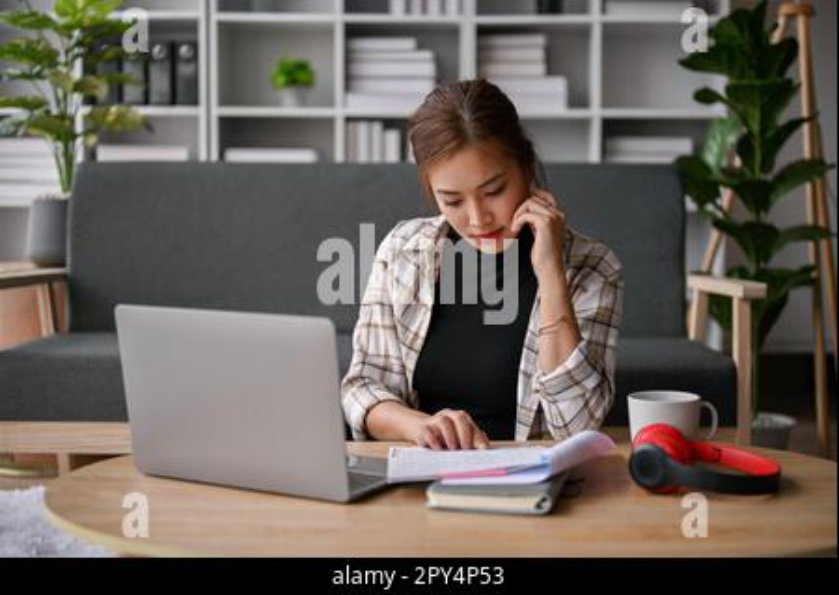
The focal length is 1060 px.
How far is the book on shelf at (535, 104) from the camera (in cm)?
329.5
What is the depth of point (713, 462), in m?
0.85
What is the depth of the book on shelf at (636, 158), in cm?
331.2
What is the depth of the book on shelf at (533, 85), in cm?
329.3
